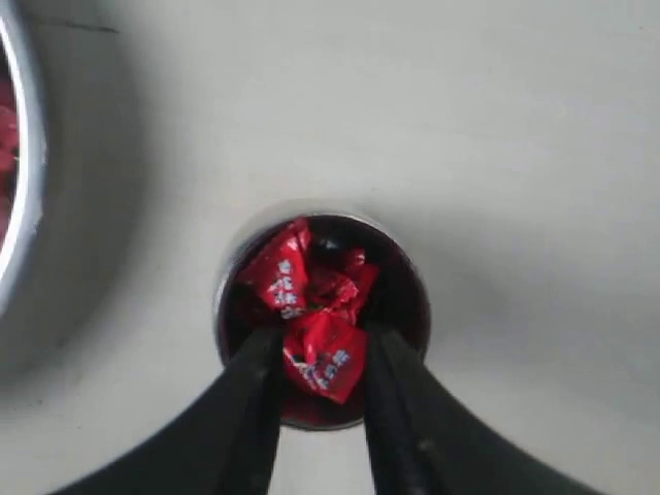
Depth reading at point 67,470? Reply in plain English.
The estimated depth of point 67,470 from the camera is 22.3 centimetres.
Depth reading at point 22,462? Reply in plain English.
The estimated depth of point 22,462 from the camera is 22.0 centimetres.
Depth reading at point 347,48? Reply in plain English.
The estimated depth of point 347,48 from the camera is 22.4 centimetres.
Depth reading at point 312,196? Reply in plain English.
The estimated depth of point 312,196 from the camera is 22.7 centimetres.
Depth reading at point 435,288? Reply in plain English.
The estimated depth of point 435,288 from the camera is 23.7 centimetres.
